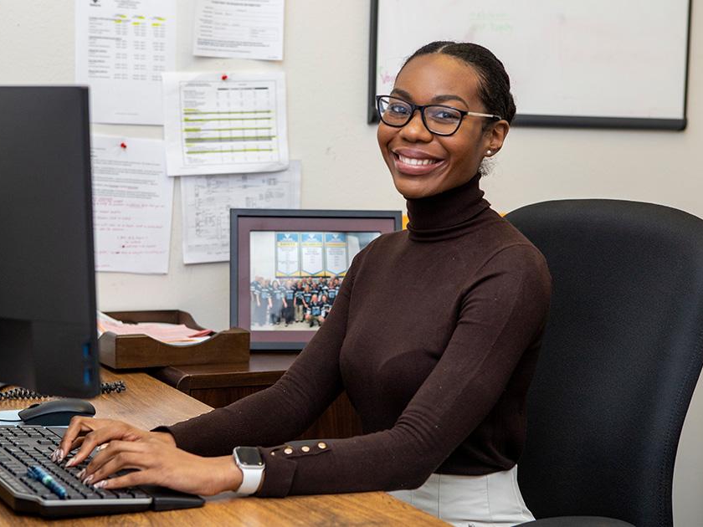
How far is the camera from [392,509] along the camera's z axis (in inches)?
42.5

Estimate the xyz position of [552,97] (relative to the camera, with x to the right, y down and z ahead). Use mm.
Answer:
(504, -416, 2549)

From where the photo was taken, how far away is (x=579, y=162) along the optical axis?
2612mm

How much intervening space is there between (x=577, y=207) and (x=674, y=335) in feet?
0.93

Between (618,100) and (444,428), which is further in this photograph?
(618,100)

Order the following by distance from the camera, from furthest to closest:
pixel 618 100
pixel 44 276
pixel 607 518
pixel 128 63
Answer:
pixel 618 100 → pixel 128 63 → pixel 607 518 → pixel 44 276

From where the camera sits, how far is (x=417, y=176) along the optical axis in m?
1.48

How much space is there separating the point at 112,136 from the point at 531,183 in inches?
41.3

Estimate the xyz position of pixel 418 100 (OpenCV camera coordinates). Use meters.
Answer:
(0.10, -0.23, 1.46)

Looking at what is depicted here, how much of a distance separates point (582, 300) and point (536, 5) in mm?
1239

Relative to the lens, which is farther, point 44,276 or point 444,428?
point 444,428

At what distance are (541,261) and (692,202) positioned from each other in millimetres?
1518

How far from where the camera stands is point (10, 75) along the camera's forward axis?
6.86 ft

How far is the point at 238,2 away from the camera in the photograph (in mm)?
2241

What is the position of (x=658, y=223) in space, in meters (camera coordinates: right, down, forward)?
(0.43, -0.06, 1.43)

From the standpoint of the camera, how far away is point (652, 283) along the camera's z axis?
140cm

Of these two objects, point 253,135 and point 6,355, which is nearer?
point 6,355

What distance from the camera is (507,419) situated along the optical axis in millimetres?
1386

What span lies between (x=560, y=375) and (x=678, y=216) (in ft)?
0.92

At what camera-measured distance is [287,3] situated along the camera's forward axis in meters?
2.30

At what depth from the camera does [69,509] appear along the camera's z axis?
3.26 ft

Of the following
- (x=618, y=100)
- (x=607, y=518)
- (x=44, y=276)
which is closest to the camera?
(x=44, y=276)

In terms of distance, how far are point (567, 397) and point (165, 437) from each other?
57cm
